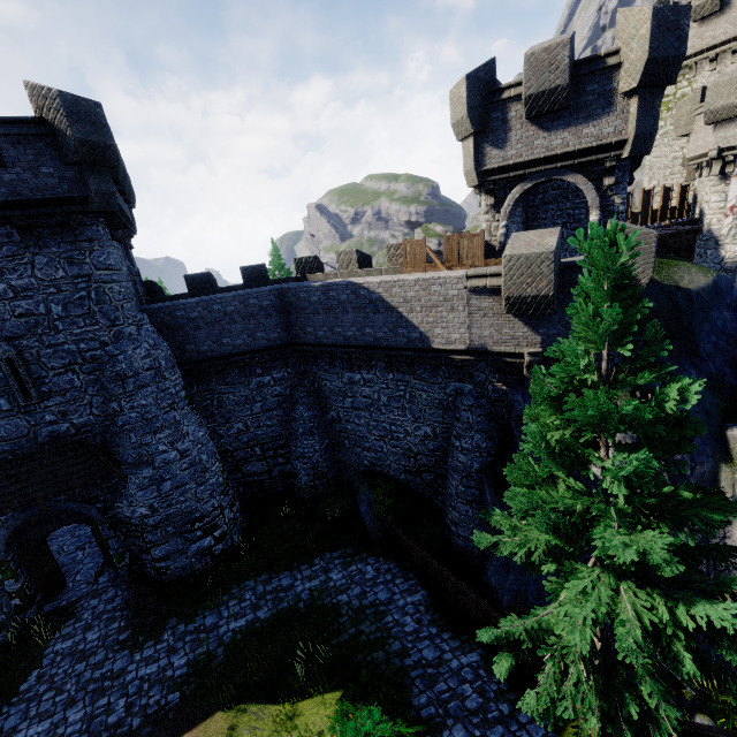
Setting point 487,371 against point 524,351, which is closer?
point 524,351

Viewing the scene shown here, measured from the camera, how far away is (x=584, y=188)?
42.7 ft

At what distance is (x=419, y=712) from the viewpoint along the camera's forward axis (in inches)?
341

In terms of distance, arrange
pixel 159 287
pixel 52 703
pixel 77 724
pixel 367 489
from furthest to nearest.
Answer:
pixel 159 287 → pixel 367 489 → pixel 52 703 → pixel 77 724

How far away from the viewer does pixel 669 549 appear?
6332mm

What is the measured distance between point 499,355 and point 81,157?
1438 cm

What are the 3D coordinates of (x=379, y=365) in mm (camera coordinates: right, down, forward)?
(461, -121, 15531)

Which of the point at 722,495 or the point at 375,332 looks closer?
the point at 722,495

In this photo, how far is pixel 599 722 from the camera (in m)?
6.74

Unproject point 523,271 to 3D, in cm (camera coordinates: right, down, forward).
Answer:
(435, -273, 1034)

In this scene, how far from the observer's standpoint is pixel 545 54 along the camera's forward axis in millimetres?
11742

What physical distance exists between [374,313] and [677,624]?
11.4m

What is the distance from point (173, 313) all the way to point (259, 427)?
6635 mm

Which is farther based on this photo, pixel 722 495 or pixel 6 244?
pixel 6 244

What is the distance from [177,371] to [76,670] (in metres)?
10.3

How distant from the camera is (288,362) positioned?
1766 cm

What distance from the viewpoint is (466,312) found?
12227mm

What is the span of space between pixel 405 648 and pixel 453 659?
1356mm

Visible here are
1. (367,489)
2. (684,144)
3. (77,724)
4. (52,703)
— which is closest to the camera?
(77,724)

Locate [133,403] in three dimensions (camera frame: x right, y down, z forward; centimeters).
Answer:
(-873, 130, 1366)

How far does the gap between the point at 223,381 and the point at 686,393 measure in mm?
16525

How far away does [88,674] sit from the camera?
11.8 meters

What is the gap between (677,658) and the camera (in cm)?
612
